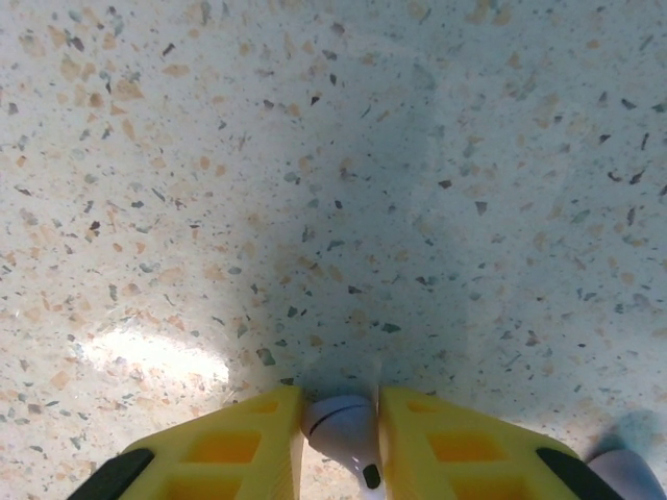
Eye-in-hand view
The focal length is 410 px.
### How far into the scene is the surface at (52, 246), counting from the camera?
Seen from the camera, the surface at (52, 246) lies at a depth of 3.3 inches.

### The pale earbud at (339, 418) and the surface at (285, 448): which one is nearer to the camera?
Between the pale earbud at (339, 418) and the surface at (285, 448), the one more in the foreground is the surface at (285, 448).

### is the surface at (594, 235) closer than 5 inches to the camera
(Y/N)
Y

